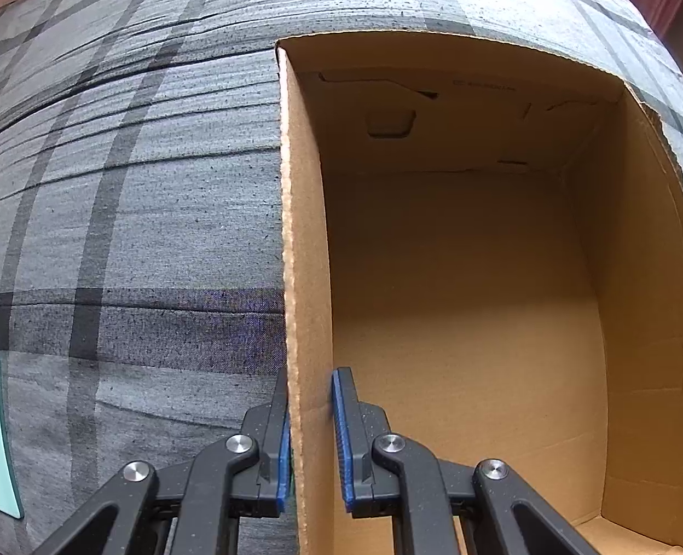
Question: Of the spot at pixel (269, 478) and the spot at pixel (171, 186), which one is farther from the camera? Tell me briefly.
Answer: The spot at pixel (171, 186), it's more distant.

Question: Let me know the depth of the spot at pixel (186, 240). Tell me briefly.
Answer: Somewhere near 210 mm.

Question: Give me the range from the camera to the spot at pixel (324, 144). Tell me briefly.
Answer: Somewhere near 192 mm.

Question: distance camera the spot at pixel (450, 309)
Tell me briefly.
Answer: Roughly 199 mm from the viewpoint.

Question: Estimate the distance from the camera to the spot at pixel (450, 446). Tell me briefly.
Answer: The depth is 177 mm.

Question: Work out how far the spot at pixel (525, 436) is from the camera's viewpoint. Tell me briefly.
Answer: That's 178 mm.

